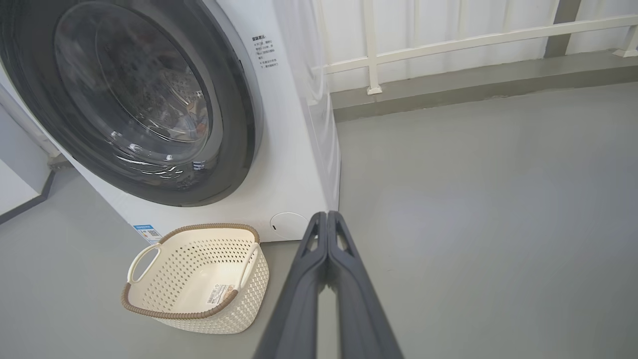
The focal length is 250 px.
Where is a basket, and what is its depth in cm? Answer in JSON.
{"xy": [198, 289], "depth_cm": 60.5}
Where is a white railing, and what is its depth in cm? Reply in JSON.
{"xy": [588, 25], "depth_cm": 94.1}
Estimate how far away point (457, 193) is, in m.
0.668
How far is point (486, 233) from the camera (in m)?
0.552
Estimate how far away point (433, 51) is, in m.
1.081
